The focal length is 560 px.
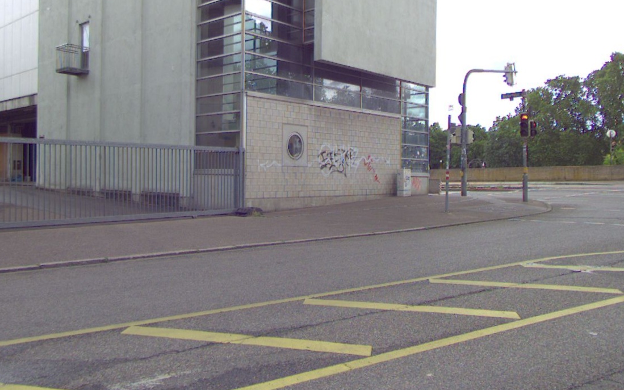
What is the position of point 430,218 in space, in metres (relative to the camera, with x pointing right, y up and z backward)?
(3.13, -0.59, -15.58)

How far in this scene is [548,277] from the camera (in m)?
7.52

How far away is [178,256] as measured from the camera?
9.12 meters

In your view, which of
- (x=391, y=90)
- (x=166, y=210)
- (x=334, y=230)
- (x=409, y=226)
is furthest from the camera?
(x=391, y=90)

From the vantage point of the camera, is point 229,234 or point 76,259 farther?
point 229,234

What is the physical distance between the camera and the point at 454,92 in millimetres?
27163

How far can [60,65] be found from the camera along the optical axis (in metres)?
22.4

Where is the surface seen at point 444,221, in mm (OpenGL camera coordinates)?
(3479, -645, -15453)

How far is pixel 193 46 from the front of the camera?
18.5 metres

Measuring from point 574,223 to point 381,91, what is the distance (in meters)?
11.3

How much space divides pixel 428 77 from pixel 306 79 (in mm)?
7065

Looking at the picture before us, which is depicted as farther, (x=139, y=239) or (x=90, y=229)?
(x=90, y=229)

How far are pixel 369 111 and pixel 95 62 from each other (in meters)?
11.6

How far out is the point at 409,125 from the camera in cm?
2562

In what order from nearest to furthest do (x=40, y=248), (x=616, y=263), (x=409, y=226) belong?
(x=616, y=263) < (x=40, y=248) < (x=409, y=226)

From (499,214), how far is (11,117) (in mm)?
33293

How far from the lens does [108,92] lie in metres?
21.9

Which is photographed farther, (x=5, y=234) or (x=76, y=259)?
(x=5, y=234)

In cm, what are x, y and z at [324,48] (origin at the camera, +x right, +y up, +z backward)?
(41, 472, -1874)

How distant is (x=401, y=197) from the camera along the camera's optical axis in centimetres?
2125

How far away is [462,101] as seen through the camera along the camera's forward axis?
27112mm

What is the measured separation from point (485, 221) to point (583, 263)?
6.10 m

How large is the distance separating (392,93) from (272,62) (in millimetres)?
6593
